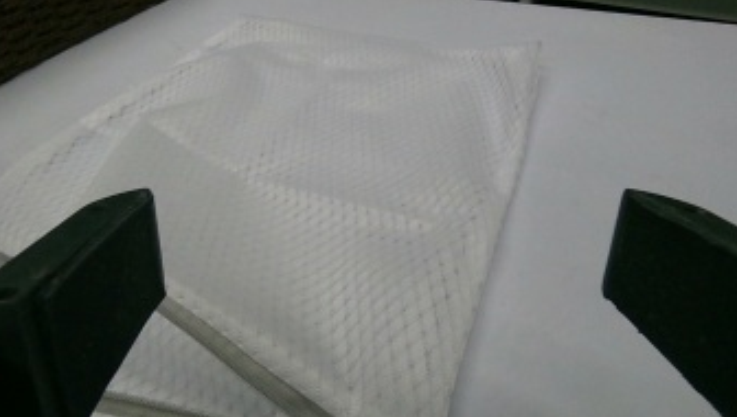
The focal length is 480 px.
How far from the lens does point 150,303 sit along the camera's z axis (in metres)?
0.088

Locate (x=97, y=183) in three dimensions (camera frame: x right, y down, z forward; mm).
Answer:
(-157, -15, 265)

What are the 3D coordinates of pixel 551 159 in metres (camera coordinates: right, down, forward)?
(0.101, -0.028, 0.271)

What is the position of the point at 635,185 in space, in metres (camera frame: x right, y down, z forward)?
(0.137, -0.012, 0.254)

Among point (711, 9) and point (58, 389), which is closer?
point (58, 389)

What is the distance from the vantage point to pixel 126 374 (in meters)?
0.180

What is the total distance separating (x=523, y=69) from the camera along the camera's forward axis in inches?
12.96

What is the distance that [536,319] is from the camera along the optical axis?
0.651 ft

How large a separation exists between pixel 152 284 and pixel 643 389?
172 millimetres

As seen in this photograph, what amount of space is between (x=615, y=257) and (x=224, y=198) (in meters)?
0.199

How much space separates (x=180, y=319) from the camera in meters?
0.196

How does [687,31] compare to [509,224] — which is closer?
[509,224]

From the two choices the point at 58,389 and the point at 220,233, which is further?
the point at 220,233

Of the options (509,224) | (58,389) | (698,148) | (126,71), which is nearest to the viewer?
(58,389)

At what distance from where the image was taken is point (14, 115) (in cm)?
32.9

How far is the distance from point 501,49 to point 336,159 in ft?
0.535

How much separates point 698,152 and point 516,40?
0.162 m

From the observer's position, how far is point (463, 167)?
266 millimetres

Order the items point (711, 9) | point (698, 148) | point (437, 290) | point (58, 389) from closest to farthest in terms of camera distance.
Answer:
point (58, 389), point (437, 290), point (698, 148), point (711, 9)

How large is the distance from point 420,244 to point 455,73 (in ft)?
0.538

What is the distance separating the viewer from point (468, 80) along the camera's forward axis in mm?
332

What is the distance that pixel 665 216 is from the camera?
0.276 feet

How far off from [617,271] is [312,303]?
13.2 cm
